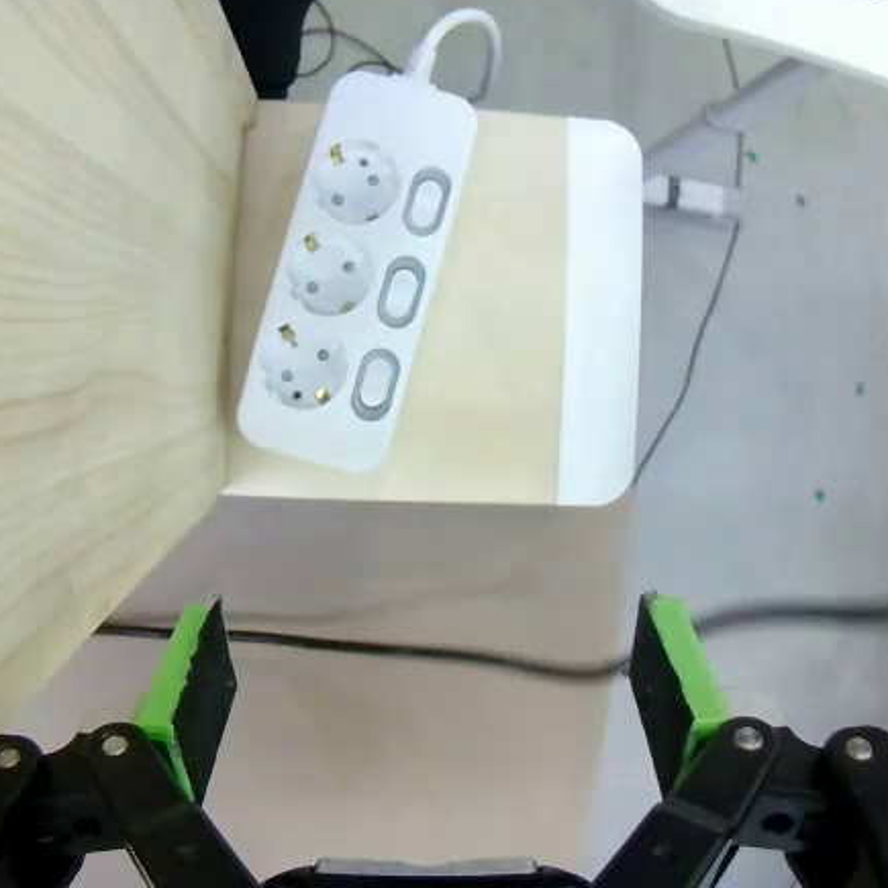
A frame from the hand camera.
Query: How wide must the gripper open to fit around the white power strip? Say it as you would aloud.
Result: Seven centimetres.
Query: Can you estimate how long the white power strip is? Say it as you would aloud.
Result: Eighteen centimetres.
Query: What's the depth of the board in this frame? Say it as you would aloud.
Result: Thirty-six centimetres.
